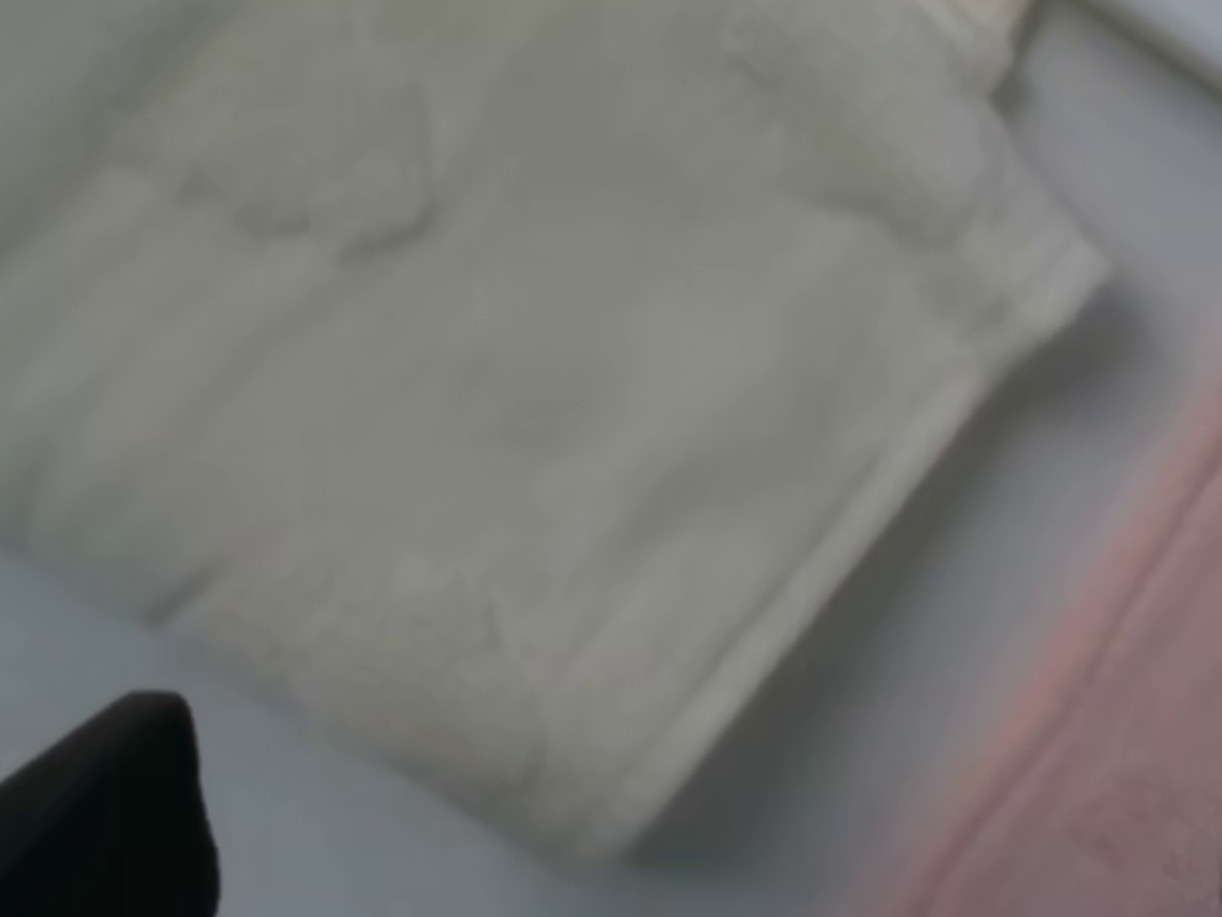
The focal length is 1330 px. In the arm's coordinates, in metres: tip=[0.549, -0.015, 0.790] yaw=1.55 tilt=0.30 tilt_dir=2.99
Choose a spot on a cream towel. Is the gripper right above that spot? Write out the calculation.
Cream towel: at (494, 369)
Spot straight below the gripper: (660, 576)
Gap right in the picture ≈ -0.022 m
Gap up in the picture ≈ 0.028 m
Picture right, in the arm's axes = (cos(yaw), sin(yaw)) = (cos(1.55), sin(1.55)) = (0.021, 1.000)
Picture up, in the arm's axes = (-sin(yaw), cos(yaw)) = (-1.000, 0.021)
Move = gap right × picture right + gap up × picture up = -0.022 × (0.021, 1.000) + 0.028 × (-1.000, 0.021) = (-0.028, -0.021) m
Target = tip + move = (0.549, -0.015) + (-0.028, -0.021) = (0.521, -0.036) m
Length of the move = √((-0.028)² + (-0.021)²) = 0.035 m
Lined up (within 0.02 m)? 0.035 ≥ 0.02, so no
